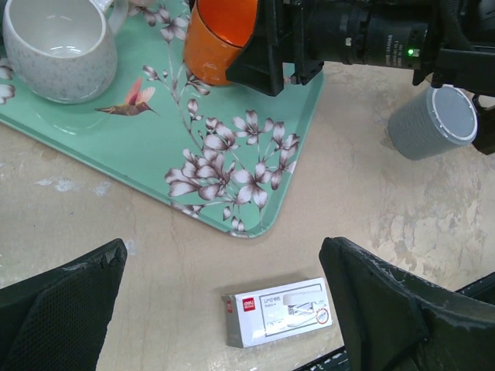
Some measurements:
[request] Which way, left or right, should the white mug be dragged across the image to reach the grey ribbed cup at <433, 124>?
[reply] right
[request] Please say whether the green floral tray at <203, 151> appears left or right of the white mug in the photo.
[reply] right
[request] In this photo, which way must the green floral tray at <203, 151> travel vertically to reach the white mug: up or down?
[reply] up
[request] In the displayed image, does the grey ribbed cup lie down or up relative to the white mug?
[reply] down
